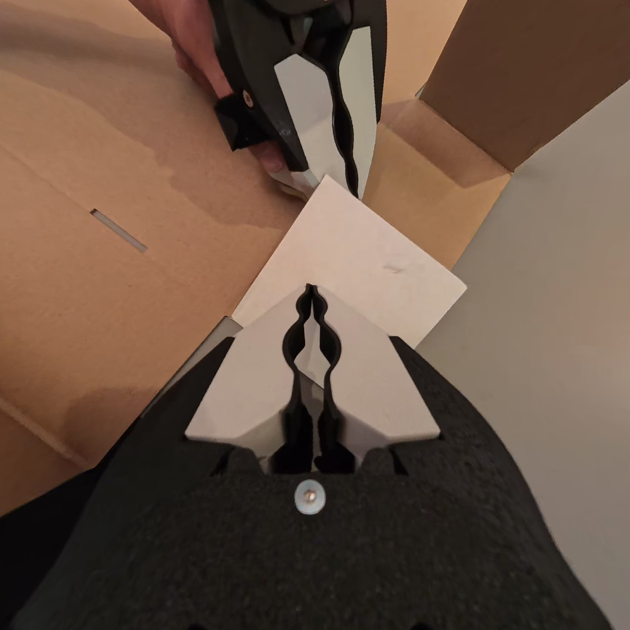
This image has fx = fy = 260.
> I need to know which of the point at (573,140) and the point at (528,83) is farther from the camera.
the point at (573,140)
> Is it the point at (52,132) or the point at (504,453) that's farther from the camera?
the point at (52,132)
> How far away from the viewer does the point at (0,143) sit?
about 16.1 cm
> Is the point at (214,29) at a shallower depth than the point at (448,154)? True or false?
true
